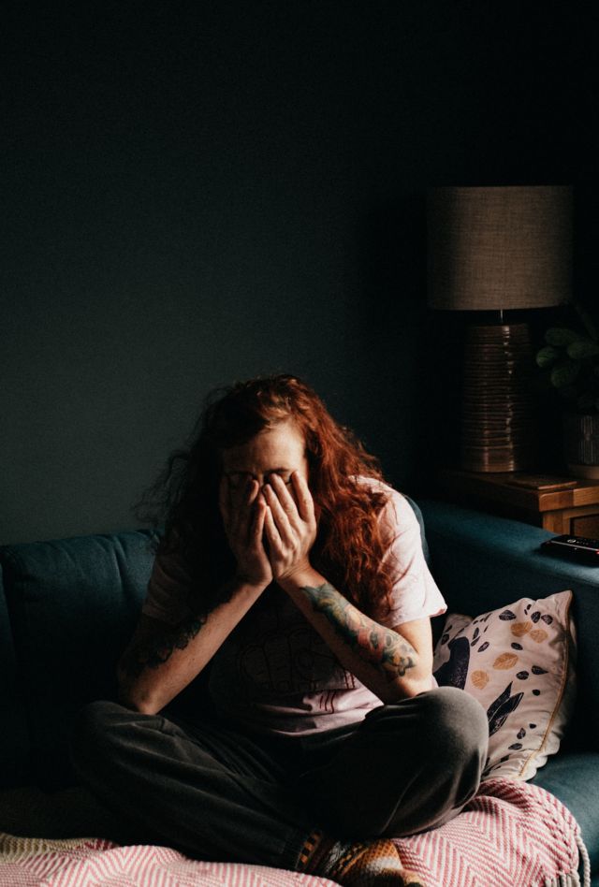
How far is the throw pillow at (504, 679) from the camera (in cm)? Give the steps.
Endpoints: (523, 598), (523, 782)
True span ≈ 34.9 cm
Apparent span = 782 - 598 = 184 px
Focal length ≈ 1030 px
Distance = focal length × true span / apparent span = 1030 × 34.9 / 184 = 195.4 cm
